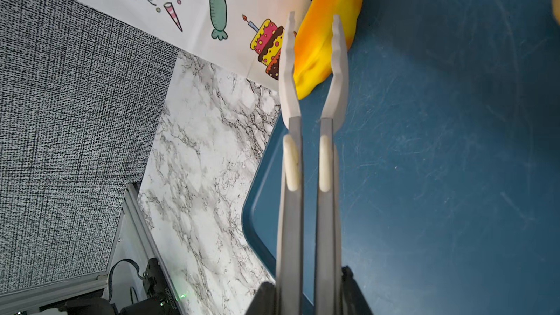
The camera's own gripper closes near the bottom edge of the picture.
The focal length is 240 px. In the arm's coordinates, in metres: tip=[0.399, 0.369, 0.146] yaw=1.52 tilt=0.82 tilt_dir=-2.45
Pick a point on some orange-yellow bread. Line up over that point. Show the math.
Orange-yellow bread: at (324, 32)
Going straight down, the gripper lands at: (395, 242)
Error right in the picture ≈ -0.040 m
Error up in the picture ≈ 0.164 m
Picture right, in the arm's axes = (cos(yaw), sin(yaw)) = (cos(1.52), sin(1.52)) = (0.051, 0.999)
Picture up, in the arm's axes = (-sin(yaw), cos(yaw)) = (-0.999, 0.051)
Move = error right · picture right + error up · picture up = -0.040 · (0.051, 0.999) + 0.164 · (-0.999, 0.051) = (-0.166, -0.032) m
Target = tip + move = (0.399, 0.369) + (-0.166, -0.032) = (0.233, 0.337) m
Distance to move = √((-0.166)² + (-0.032)²) = 0.169 m
Already lined up (within 0.02 m)? 0.169 ≥ 0.02, so no
